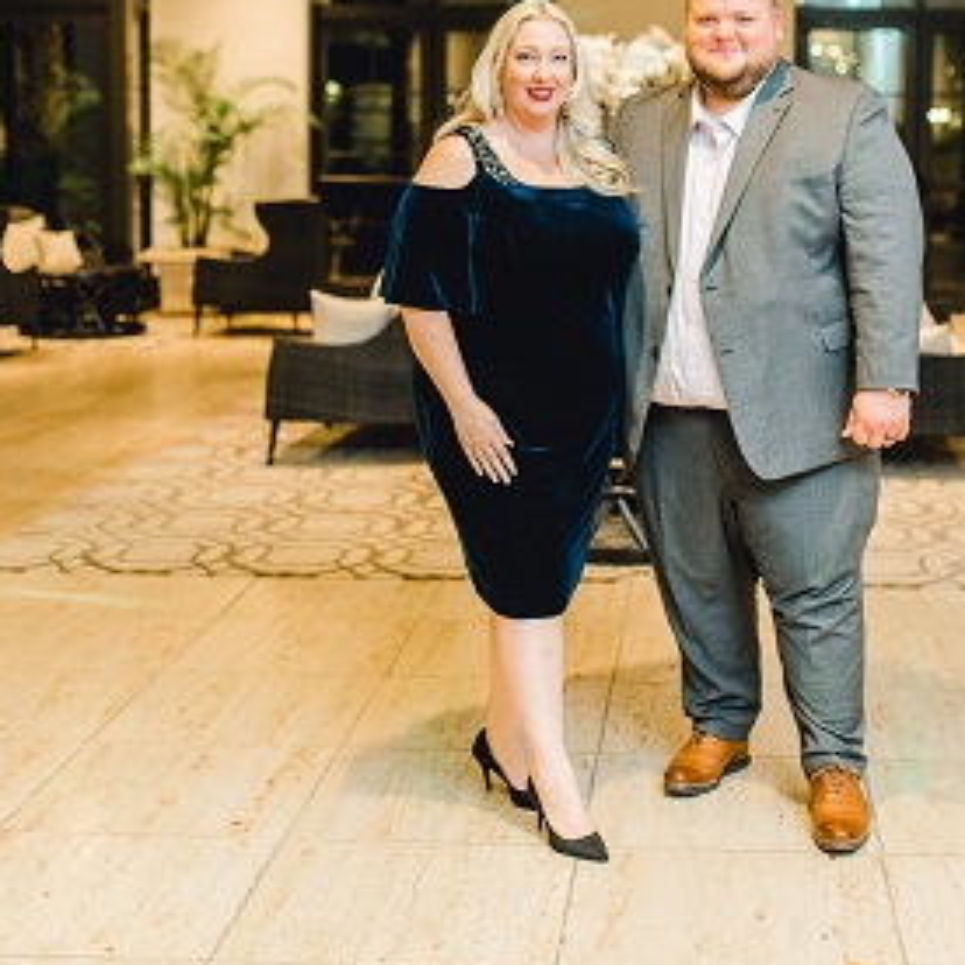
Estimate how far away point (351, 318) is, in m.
7.594
